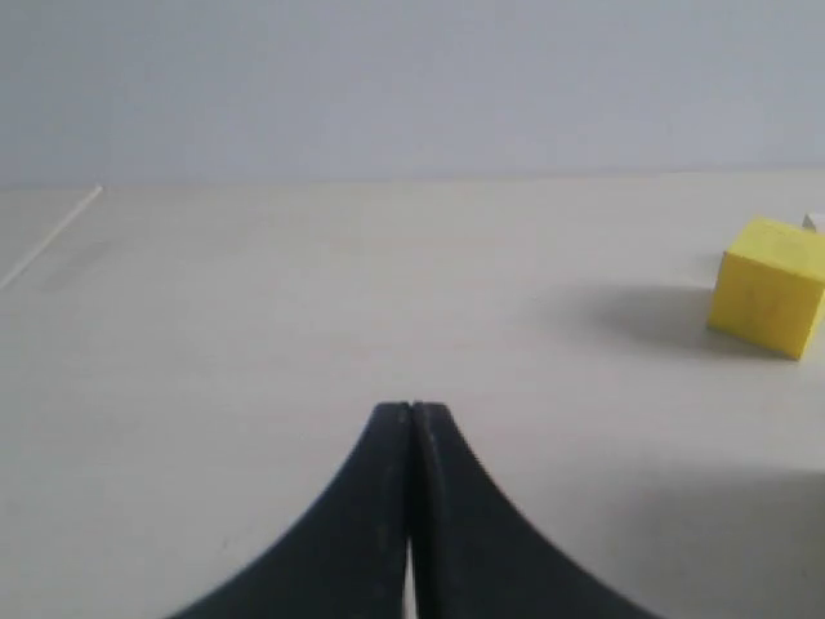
distance from fingertips to the yellow cube? (Unit: millimeters) Roughly is fine. Digits only.
366
